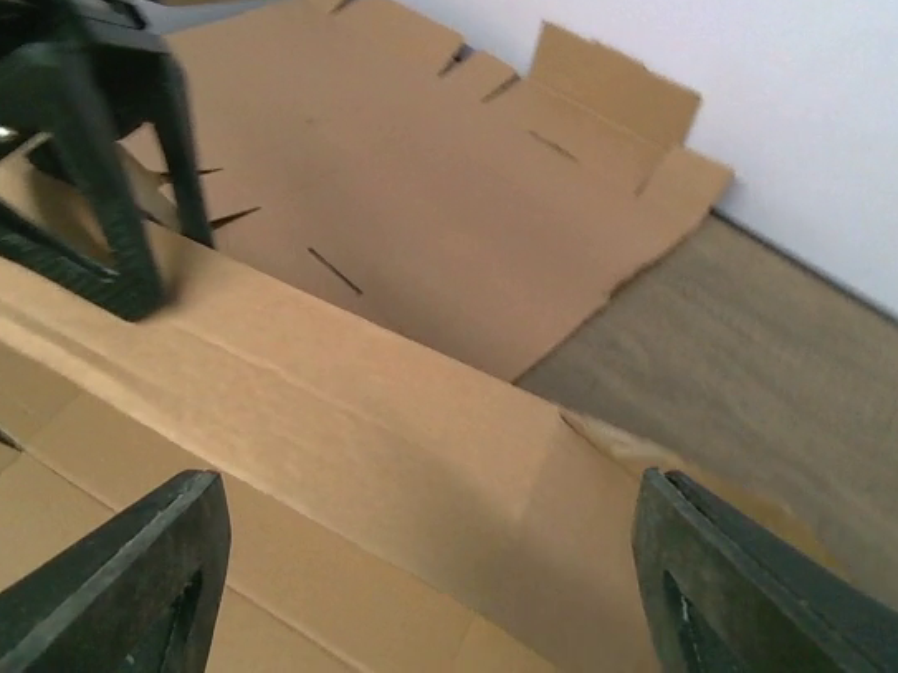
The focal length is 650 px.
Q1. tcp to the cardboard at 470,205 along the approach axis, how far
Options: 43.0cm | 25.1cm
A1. 43.0cm

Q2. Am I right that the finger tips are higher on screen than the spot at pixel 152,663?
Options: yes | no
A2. yes

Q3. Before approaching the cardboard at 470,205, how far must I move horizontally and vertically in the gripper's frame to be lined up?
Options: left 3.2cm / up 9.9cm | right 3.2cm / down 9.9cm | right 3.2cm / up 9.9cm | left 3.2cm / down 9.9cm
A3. right 3.2cm / down 9.9cm

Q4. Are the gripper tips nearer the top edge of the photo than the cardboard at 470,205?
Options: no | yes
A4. no

